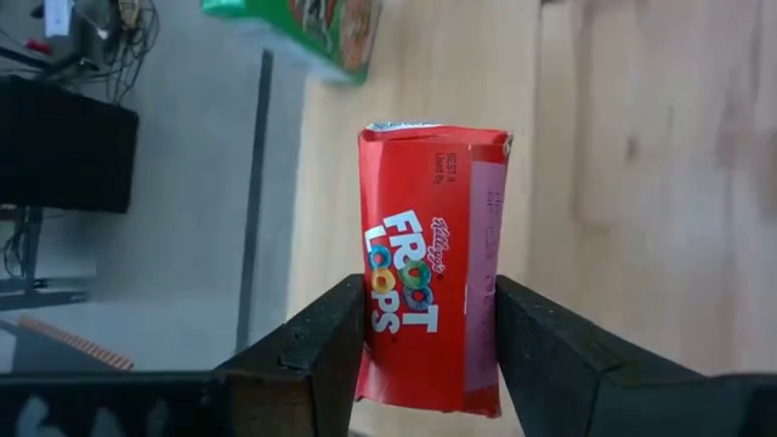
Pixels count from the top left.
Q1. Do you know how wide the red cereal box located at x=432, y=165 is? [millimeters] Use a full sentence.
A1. Edge to edge, the red cereal box located at x=432, y=165 spans 32 millimeters.

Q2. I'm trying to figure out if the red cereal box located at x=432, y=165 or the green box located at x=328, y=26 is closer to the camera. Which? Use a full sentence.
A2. The nearer to the camera, of the red cereal box located at x=432, y=165 and the green box located at x=328, y=26, is the red cereal box.

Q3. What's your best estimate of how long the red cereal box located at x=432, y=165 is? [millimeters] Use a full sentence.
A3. The physical length of the red cereal box located at x=432, y=165 comes to roughly 69 millimeters.

